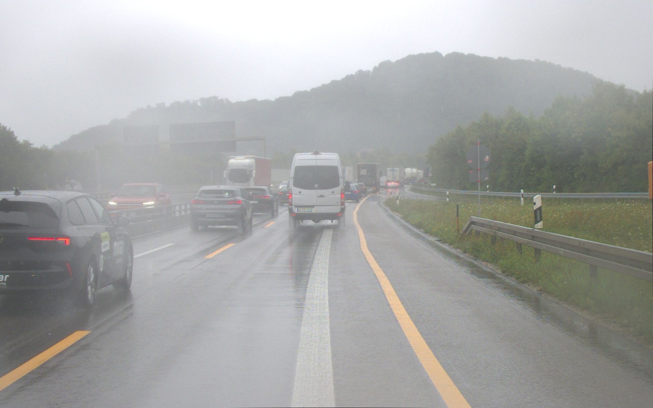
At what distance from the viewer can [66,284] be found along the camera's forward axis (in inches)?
506

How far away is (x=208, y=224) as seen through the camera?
3759cm

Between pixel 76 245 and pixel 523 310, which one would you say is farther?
pixel 523 310

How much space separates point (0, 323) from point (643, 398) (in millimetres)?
7315

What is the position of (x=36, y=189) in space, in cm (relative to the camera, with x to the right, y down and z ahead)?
(-317, -12, 1285)

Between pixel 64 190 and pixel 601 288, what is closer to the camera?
pixel 64 190

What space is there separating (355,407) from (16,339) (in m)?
5.96

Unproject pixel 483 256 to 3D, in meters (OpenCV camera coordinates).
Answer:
(3.40, 1.21, 24.89)

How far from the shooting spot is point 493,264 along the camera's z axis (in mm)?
22932

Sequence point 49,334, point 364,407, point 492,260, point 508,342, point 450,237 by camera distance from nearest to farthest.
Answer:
point 364,407, point 508,342, point 49,334, point 492,260, point 450,237

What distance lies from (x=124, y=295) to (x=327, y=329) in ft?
15.3

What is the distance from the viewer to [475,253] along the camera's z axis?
26.5 metres

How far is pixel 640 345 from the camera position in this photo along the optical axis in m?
11.6

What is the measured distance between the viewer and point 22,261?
12.7 metres

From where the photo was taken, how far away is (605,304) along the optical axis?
14459 millimetres

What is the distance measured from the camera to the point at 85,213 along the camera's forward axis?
42.5ft

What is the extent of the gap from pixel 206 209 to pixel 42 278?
81.3ft

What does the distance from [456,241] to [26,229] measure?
1974 cm

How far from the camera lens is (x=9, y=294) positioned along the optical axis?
12.8 metres

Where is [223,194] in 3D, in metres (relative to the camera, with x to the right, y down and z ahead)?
(-3.29, -0.17, 38.06)

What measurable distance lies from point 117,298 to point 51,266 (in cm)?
81

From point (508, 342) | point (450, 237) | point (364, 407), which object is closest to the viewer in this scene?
point (364, 407)
